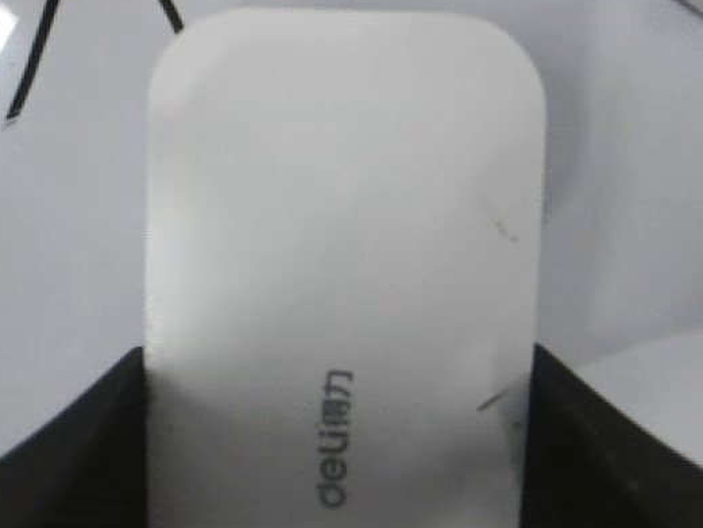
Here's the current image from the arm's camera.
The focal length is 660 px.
the white block at 343,286 distance from lens (cm): 10.2
the spot at pixel 675,339 distance to camera (cm): 14.0
the spot at pixel 279,331 distance from viewpoint (cm): 10.3
greater camera distance (the spot at pixel 70,37, the spot at pixel 281,385): spot at pixel 70,37
range to the spot at pixel 676,153 (cm): 13.0
line length the white block at 343,286 to the spot at pixel 279,331 (cm): 1.2
